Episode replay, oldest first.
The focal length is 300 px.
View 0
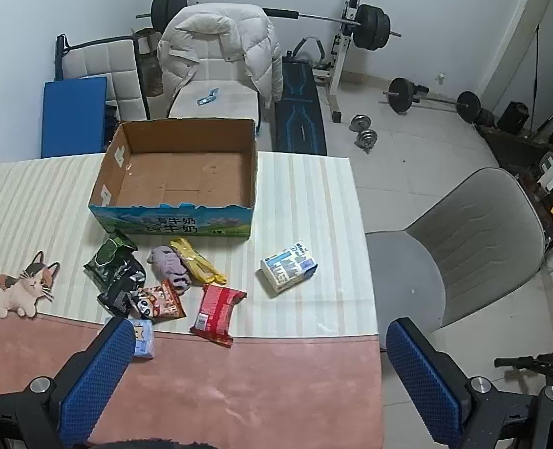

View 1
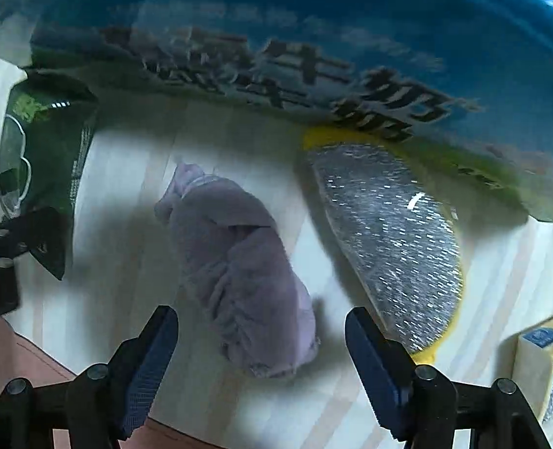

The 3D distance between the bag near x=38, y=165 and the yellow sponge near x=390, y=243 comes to 0.18 m.
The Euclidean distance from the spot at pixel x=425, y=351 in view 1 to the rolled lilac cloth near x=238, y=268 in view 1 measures 0.10 m.
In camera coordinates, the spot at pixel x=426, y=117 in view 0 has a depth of 2.34 m.
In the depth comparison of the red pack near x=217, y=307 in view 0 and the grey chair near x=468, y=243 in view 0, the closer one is the red pack.
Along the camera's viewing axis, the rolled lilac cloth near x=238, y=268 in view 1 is 0.12 m out.
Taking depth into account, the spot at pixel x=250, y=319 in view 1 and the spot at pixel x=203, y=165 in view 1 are 0.08 m apart.
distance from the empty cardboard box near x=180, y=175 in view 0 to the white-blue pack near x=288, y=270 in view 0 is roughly 0.37 m
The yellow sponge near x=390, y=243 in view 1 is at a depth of 0.13 m.
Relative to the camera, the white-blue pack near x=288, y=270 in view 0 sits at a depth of 0.62 m.
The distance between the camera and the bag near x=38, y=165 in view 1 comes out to 0.12 m.
